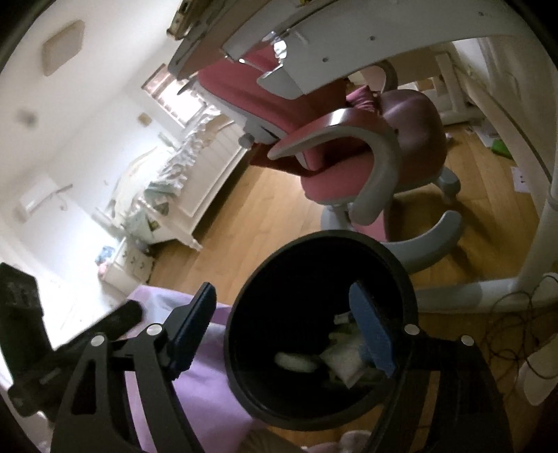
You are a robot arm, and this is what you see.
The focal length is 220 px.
The spot at (219, 194) sits deeper in the scene than the spot at (188, 324), by 2.3 metres.
The spot at (99, 274) has a depth from the camera of 2.1 metres.
The range from the camera to the spot at (271, 143) is 0.5 metres.
Of the spot at (234, 277) and the spot at (145, 335), the camera is closer to the spot at (145, 335).
The distance from the camera to the spot at (307, 204) is 1.2 metres.
